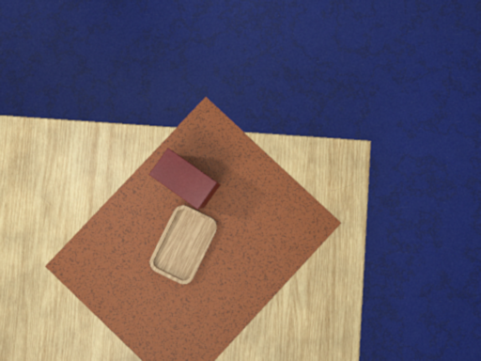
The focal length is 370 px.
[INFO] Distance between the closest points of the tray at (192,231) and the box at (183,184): 0.009m
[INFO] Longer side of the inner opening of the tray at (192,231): 0.105m
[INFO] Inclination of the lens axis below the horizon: 87°
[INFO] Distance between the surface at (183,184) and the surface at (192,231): 0.114m
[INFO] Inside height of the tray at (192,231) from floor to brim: 0.009m
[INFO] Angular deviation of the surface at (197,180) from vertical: 90°
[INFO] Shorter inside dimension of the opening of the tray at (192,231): 0.065m
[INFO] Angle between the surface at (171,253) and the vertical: 90°
